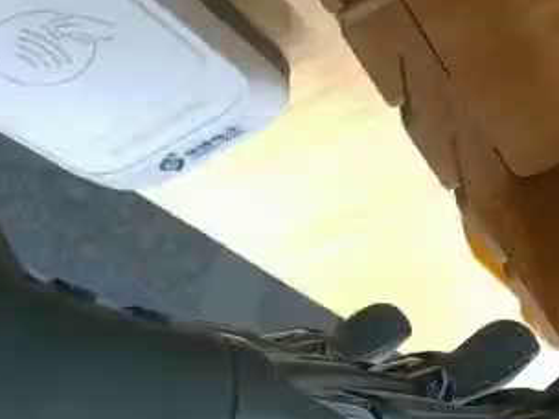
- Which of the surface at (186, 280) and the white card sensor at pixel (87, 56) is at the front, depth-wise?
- the white card sensor at pixel (87, 56)
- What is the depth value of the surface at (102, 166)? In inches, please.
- 11.9 inches
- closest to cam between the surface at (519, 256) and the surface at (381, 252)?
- the surface at (519, 256)
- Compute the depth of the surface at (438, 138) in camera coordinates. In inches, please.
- 7.7 inches
